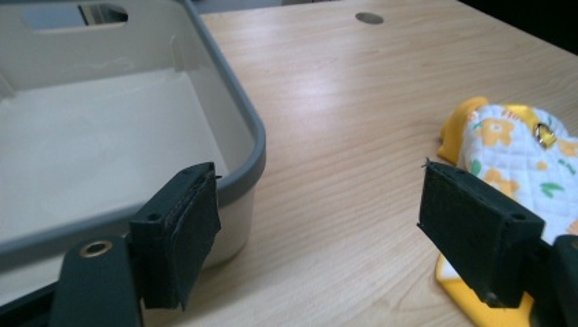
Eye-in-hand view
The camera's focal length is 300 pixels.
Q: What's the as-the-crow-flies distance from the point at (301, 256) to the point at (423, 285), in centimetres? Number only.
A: 8.3
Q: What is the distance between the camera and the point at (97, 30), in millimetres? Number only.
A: 293
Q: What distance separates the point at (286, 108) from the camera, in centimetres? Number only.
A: 31.5
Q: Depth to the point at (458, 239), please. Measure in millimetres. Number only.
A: 82
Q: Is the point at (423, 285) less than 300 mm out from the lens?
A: yep
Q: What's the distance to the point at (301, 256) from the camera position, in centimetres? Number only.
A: 20.4
